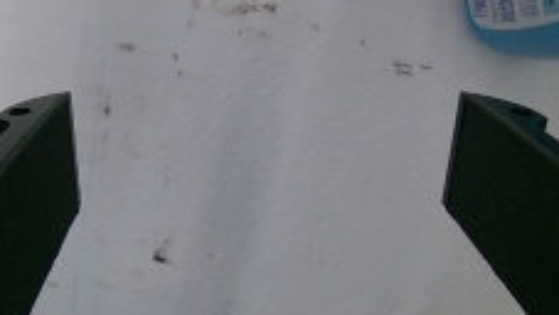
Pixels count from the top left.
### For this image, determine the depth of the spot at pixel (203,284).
265 millimetres

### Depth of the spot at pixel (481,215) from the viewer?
102 millimetres

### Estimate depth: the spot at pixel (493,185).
98 millimetres

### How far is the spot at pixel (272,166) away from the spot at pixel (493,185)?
161 millimetres

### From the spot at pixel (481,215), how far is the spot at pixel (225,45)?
164 millimetres

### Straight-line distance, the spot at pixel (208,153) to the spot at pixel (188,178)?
15 millimetres

